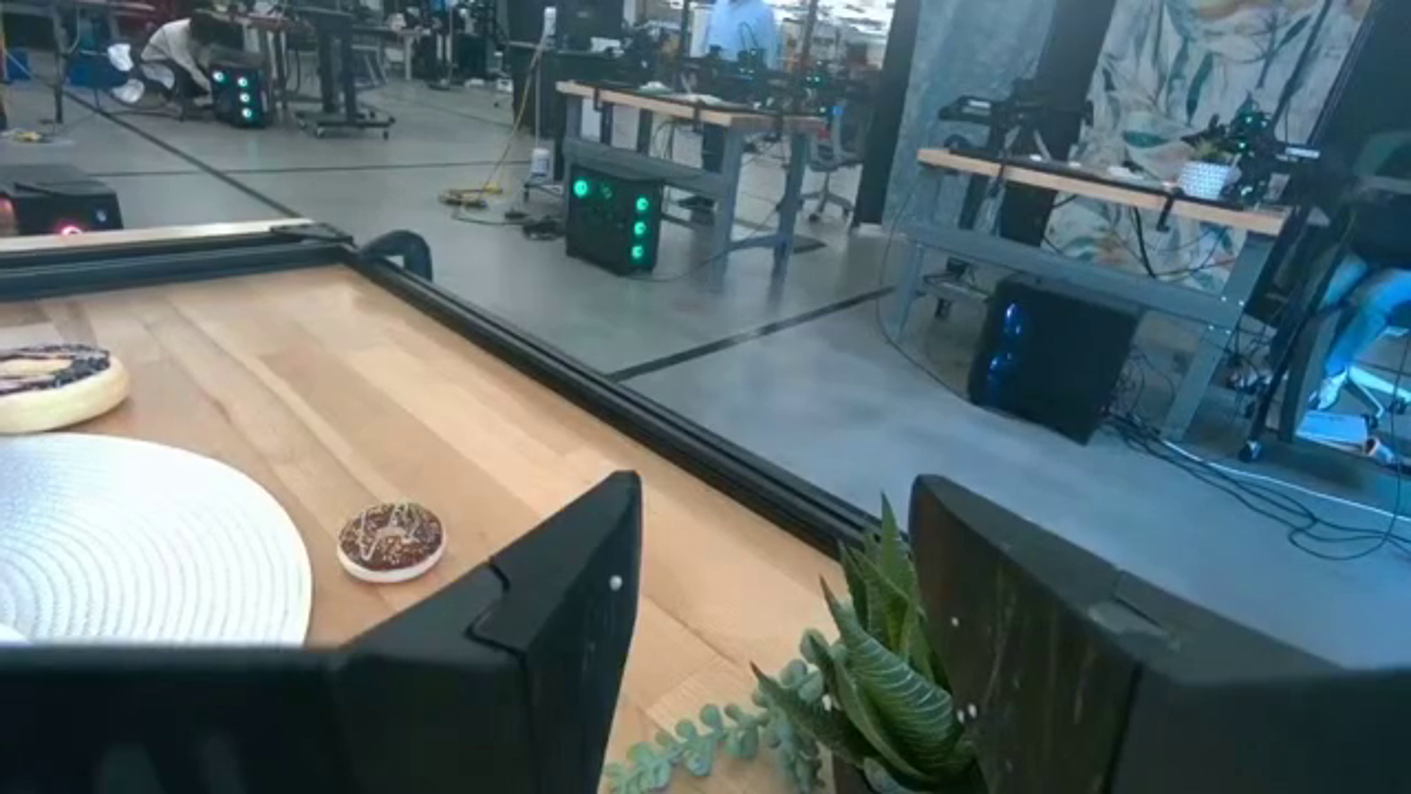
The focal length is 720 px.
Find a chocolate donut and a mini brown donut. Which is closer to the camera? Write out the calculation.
Chocolate donut: at (60, 378), depth ≈ 41.7 cm
Mini brown donut: at (393, 537), depth ≈ 34.7 cm
Depths: 34.7 < 41.7
Closer: mini brown donut
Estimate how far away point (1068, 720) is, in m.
0.067
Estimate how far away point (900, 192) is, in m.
4.583
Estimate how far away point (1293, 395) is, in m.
2.369
